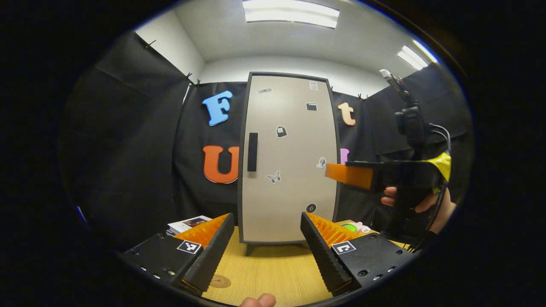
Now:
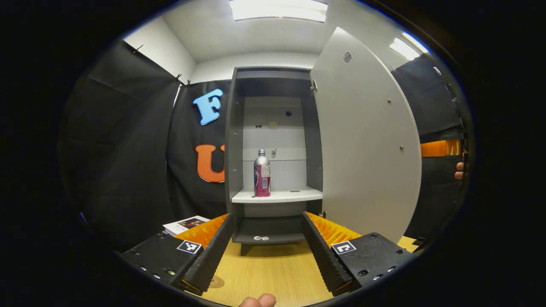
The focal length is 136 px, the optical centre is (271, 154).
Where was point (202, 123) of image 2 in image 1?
[210, 123]
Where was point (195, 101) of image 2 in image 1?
[204, 101]
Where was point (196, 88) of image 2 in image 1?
[206, 88]
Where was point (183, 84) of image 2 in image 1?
[192, 83]
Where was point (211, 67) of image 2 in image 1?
[221, 67]
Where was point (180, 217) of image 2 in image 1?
[183, 216]
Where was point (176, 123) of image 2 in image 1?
[184, 123]
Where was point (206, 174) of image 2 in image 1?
[212, 175]
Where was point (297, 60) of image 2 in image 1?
[306, 66]
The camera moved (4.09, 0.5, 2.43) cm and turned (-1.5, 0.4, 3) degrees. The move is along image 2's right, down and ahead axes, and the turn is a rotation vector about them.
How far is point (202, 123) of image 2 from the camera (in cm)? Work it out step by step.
Match in image 1: (210, 123)
Lens distortion: too large to triangulate
Depth ≈ 93.5 cm
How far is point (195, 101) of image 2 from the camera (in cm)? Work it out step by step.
Match in image 1: (204, 101)
Lens distortion: too large to triangulate
Depth ≈ 95.0 cm
